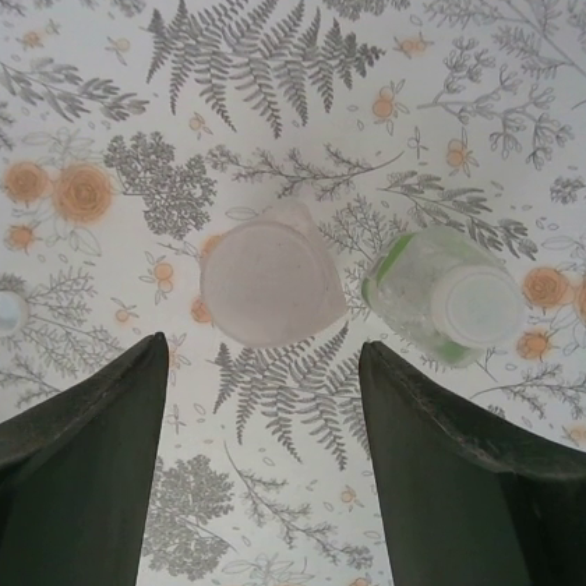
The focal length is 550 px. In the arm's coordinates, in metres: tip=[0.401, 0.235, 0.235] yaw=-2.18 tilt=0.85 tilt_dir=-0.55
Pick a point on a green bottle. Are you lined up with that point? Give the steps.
Green bottle: pixel (420, 295)
Going straight down, the gripper lands at: (269, 337)
Gap right in the picture ≈ 0.060 m
Gap up in the picture ≈ 0.010 m
Picture right, in the arm's axes = (cos(yaw), sin(yaw)) = (cos(-2.18), sin(-2.18)) = (-0.572, -0.820)
Picture up, in the arm's axes = (-sin(yaw), cos(yaw)) = (0.820, -0.572)
Move = gap right * picture right + gap up * picture up = 0.060 * (-0.572, -0.820) + 0.010 * (0.820, -0.572) = (-0.026, -0.055) m
Target = tip + move = (0.401, 0.235) + (-0.026, -0.055) = (0.375, 0.180) m
Distance to move = sqrt((-0.026)^2 + (-0.055)^2) = 0.061 m
Lined up (within 0.02 m)? 0.061 >= 0.02, so no
